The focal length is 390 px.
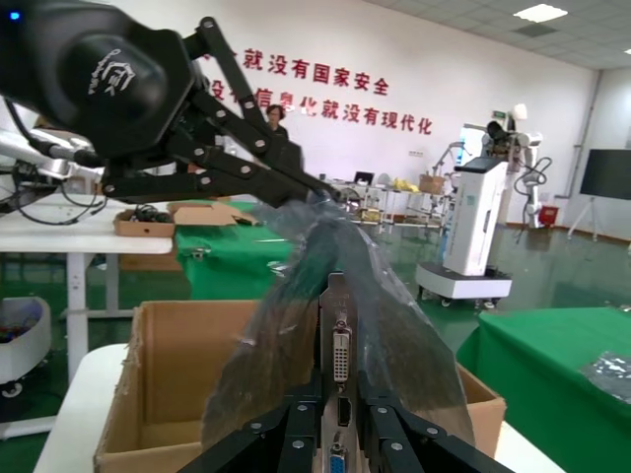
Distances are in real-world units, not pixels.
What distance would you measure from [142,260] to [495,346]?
2930 mm

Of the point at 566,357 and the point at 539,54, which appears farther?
the point at 539,54

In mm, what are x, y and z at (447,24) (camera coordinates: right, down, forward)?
(1984, -3295, 5861)

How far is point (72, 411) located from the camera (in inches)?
19.35

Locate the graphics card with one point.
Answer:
(340, 345)

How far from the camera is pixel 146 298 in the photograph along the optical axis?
2.64 m

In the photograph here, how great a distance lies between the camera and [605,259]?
5.23 m

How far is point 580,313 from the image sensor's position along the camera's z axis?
111.5cm

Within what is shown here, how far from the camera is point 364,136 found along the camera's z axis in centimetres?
586.5

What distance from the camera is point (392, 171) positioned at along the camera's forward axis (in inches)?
238.38

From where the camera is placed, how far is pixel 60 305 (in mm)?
2360

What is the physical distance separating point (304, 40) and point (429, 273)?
4.06 meters

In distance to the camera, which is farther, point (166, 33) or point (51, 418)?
point (51, 418)

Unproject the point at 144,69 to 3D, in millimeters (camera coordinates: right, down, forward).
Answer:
(-90, -88, 199)

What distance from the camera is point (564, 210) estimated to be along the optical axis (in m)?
6.75

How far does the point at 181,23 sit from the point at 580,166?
6777 millimetres

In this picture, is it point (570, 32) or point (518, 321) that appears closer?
point (518, 321)

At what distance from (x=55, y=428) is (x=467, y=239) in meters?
2.92
